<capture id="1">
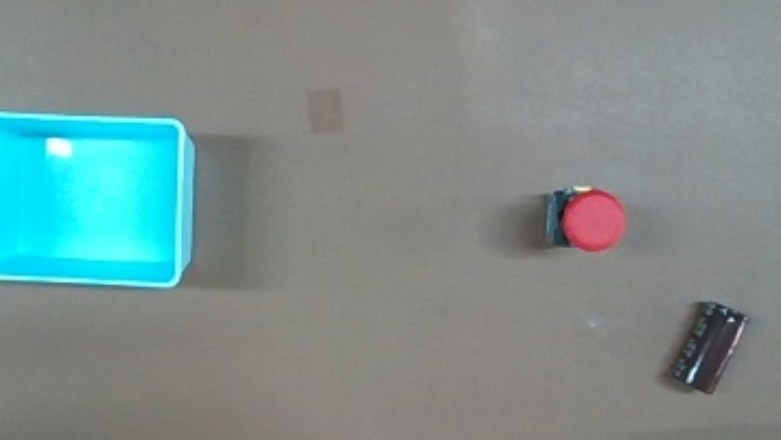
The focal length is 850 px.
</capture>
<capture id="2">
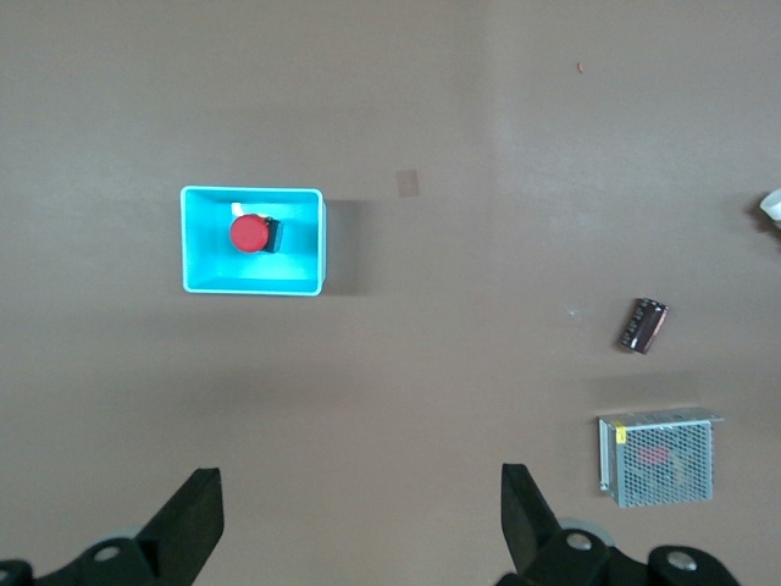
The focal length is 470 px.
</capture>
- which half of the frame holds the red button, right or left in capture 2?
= left
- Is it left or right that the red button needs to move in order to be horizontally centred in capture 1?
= left
